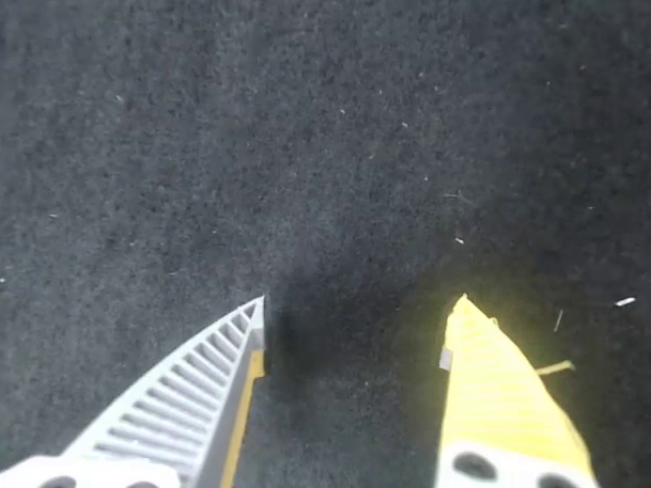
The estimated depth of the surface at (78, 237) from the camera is 13 cm.
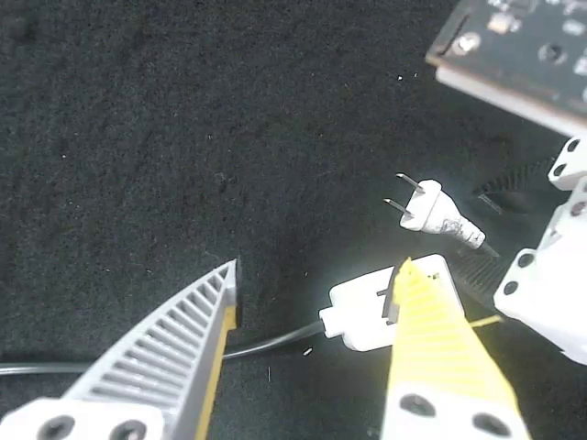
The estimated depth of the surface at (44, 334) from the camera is 16 cm.
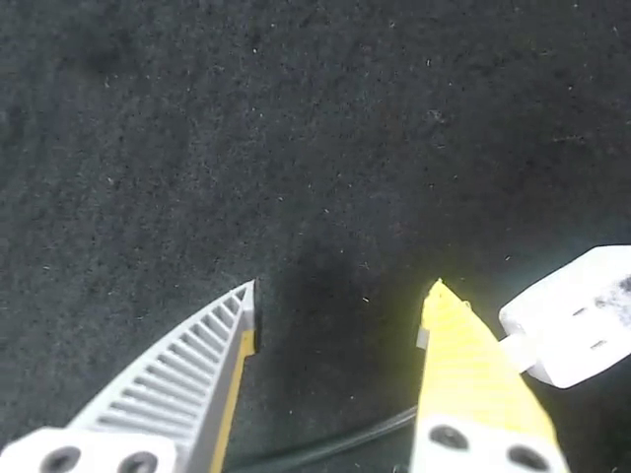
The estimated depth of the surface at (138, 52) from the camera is 15 cm.
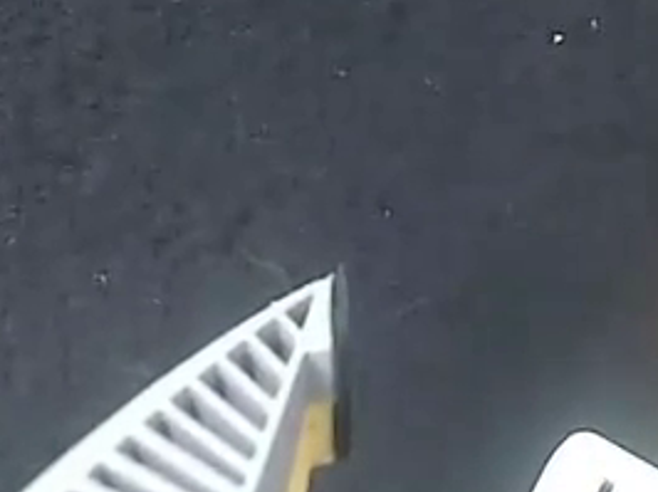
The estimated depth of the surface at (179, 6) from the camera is 23 cm.
